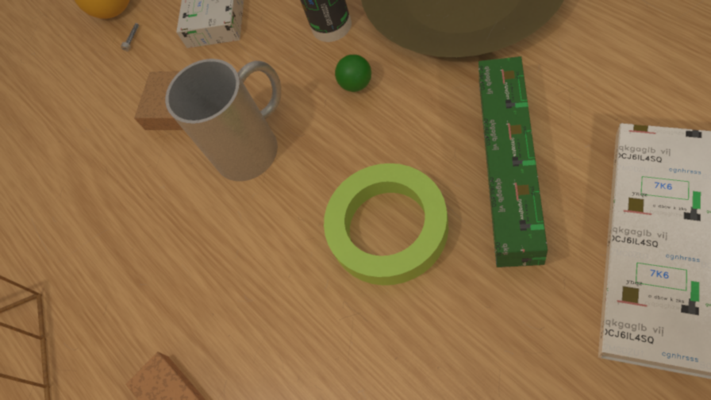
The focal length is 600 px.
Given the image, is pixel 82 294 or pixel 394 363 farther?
pixel 82 294

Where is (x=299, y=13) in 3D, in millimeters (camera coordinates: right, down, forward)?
(-68, -227, 732)

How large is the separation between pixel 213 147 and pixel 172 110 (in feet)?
0.164

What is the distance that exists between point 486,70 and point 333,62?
18.2 centimetres

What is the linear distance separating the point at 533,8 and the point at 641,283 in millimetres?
319

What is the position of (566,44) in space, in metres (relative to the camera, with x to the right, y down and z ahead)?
(0.221, -0.163, 0.633)

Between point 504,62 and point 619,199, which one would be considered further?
point 504,62

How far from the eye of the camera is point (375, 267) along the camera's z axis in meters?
0.541

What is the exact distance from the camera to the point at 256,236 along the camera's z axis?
0.607 metres

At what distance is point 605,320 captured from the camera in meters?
0.485

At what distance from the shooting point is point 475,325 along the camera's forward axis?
52.4 cm

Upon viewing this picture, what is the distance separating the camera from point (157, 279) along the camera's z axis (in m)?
0.608

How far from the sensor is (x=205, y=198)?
64.0 cm

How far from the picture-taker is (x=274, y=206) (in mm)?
618

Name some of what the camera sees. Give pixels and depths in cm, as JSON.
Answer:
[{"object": "mug", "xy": [233, 127], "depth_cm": 56.3}, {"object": "box", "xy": [511, 165], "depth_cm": 54.4}, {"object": "bolt", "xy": [127, 43], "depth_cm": 75.5}]

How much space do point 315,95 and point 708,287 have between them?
1.380 ft

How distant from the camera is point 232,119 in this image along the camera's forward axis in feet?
1.821

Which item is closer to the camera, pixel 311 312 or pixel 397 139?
pixel 311 312
